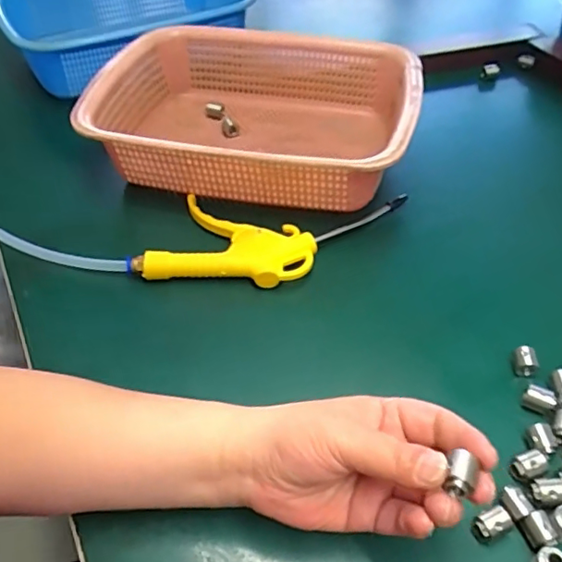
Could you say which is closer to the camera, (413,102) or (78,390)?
(78,390)

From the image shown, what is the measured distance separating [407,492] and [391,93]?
1.363 feet

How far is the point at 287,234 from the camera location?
48.3 cm

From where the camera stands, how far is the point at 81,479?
0.306m

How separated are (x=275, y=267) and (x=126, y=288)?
125 mm

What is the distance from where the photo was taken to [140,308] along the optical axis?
46.4cm

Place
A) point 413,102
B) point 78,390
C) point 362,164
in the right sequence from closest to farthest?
1. point 78,390
2. point 362,164
3. point 413,102

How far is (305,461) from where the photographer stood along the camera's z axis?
0.277 m

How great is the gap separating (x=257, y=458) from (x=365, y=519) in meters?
0.064

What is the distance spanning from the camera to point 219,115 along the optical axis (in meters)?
0.628

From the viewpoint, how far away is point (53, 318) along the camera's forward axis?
463mm

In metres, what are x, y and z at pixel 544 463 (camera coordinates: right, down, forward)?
(0.159, 0.110, 0.338)

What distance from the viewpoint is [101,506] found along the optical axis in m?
0.317

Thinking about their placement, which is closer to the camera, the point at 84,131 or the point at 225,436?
the point at 225,436

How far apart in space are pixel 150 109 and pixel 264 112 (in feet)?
0.415

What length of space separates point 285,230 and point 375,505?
0.836 feet

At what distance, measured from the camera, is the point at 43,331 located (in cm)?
46.2

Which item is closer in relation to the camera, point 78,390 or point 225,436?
point 225,436

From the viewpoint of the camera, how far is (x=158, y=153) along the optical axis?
0.487m

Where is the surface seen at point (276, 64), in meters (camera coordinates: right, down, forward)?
(-0.004, -0.232, 0.607)

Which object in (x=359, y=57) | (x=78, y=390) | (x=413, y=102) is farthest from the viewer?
(x=359, y=57)

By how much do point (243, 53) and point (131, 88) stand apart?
0.415 feet

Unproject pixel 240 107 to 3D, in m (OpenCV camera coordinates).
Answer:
(-0.046, -0.197, 0.646)
